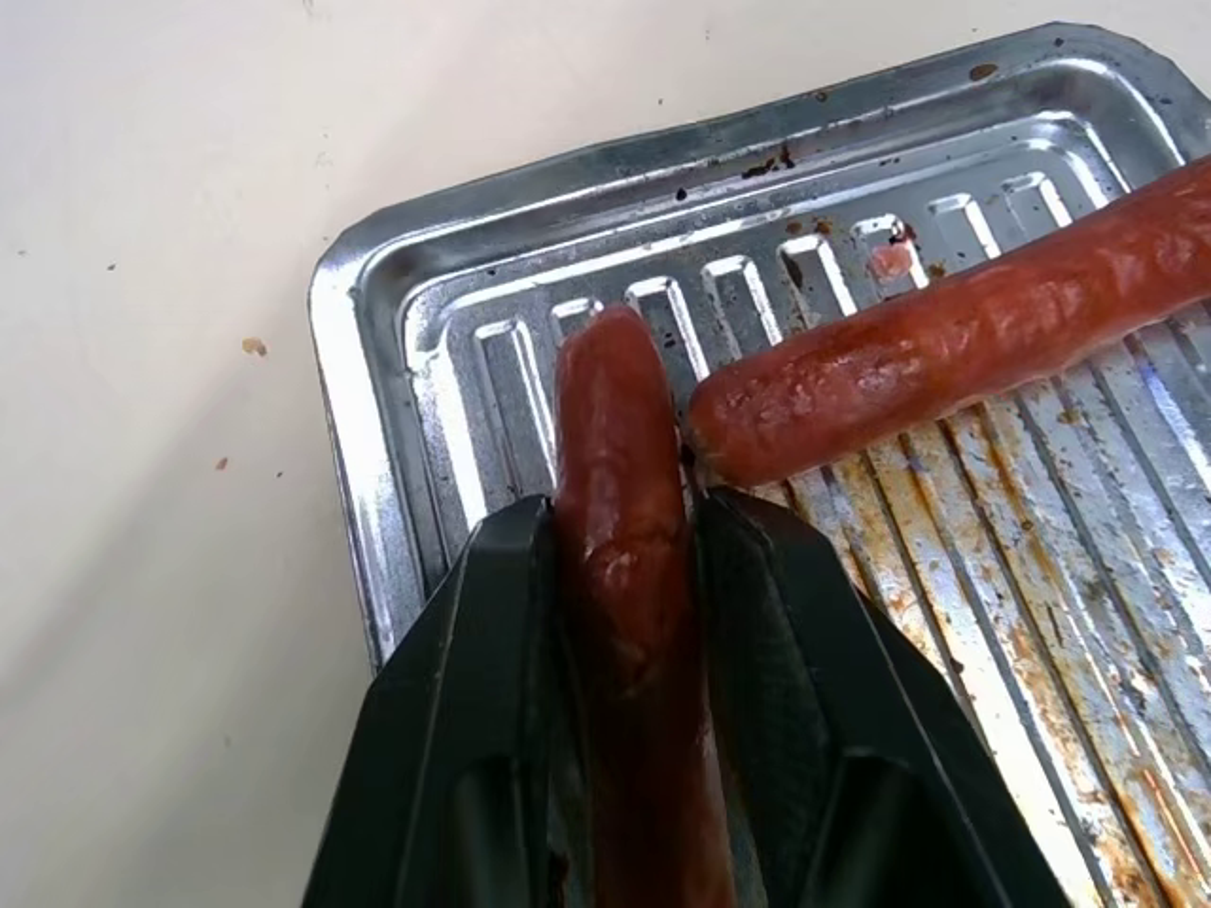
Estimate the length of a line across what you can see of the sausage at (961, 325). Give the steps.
Actual size ~ 1.7 cm
Endpoints: (942, 280), (992, 395)
Apparent size = sqrt((992 - 942)**2 + (395 - 280)**2) = 125 px
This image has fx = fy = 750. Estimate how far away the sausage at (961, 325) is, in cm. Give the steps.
Depth = focal length * actual size / apparent size = 750 * 1.7 / 125 = 10.2 cm
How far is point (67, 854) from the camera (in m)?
0.099
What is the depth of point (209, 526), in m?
0.110
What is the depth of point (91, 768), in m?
0.102
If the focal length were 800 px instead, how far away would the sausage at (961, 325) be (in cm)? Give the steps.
Depth = focal length * actual size / apparent size = 800 * 1.7 / 125 = 10.9 cm
